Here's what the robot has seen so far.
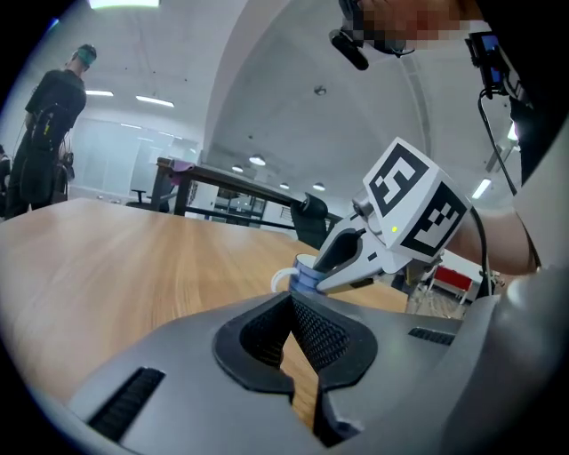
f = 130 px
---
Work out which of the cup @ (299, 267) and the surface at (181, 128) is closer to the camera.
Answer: The cup @ (299, 267)
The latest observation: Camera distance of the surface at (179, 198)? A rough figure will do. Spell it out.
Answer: Sixty-two centimetres
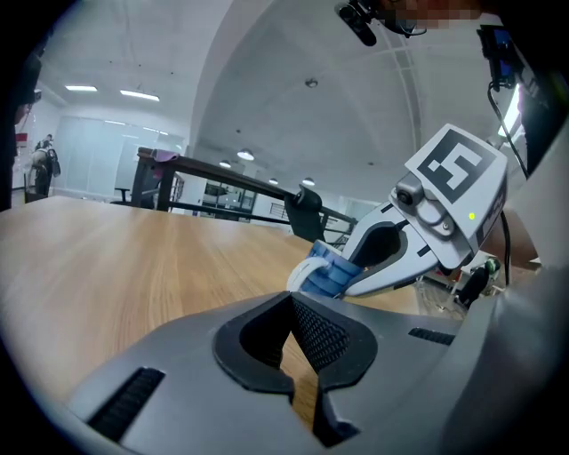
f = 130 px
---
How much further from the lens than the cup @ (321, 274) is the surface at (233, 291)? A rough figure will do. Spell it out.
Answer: Three centimetres
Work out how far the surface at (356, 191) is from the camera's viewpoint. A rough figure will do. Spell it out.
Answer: Five hundred thirty-three centimetres
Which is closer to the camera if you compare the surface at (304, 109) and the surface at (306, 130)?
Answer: The surface at (304, 109)
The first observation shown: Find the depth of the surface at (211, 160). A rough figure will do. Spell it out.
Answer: Five hundred thirty-nine centimetres
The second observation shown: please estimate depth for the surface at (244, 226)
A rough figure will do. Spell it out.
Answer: Sixty-five centimetres
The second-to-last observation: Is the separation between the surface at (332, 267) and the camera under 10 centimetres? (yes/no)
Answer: No
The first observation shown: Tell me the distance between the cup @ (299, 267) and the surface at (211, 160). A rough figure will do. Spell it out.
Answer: Seven hundred centimetres
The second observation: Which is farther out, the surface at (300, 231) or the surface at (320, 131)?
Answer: The surface at (320, 131)
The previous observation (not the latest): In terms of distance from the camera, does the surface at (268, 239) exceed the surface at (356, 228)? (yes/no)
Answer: Yes
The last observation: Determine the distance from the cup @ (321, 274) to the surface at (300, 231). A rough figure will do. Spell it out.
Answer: Seventy-two centimetres
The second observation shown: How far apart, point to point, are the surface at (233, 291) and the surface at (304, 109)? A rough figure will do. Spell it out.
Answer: Three hundred seventy-seven centimetres
